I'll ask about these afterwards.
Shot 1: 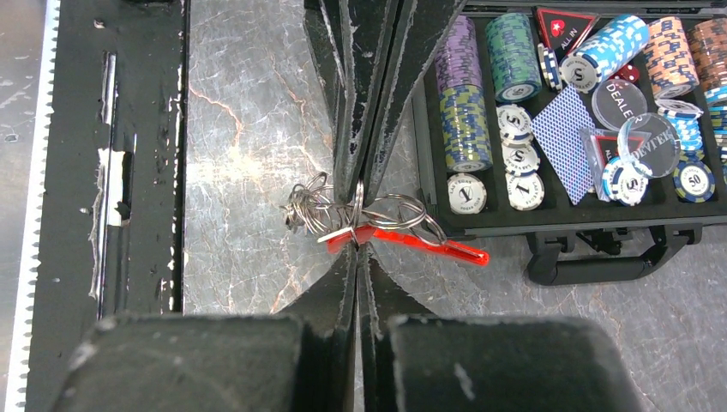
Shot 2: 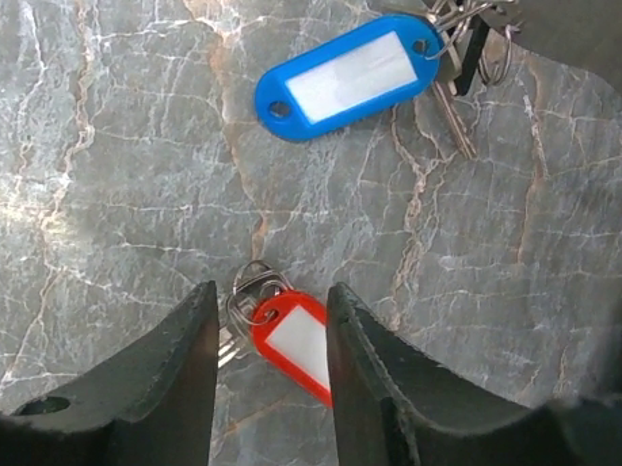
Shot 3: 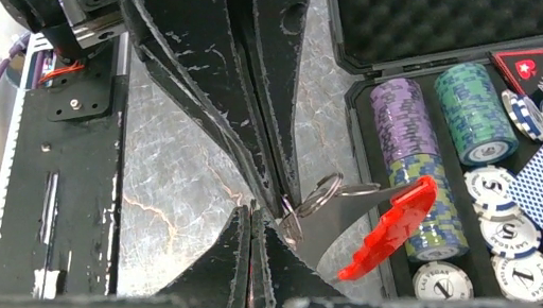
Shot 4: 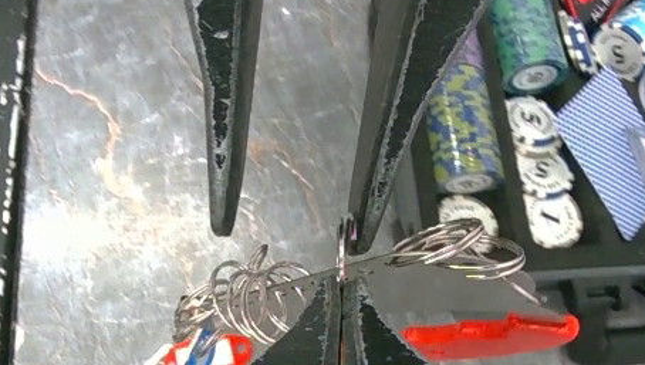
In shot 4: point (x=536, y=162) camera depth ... 368 mm.
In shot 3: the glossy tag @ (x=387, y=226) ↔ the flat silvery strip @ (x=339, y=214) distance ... 55 mm.
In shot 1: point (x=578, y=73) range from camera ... 328 mm.
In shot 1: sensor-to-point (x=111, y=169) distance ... 338 mm.
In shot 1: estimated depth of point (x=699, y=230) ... 324 mm.
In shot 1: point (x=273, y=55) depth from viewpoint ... 373 mm.
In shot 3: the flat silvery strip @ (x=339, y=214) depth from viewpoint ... 184 mm.
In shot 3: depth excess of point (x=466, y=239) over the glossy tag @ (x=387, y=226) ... 70 mm.
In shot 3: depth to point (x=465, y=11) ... 386 mm.
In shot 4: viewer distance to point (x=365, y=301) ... 124 mm.
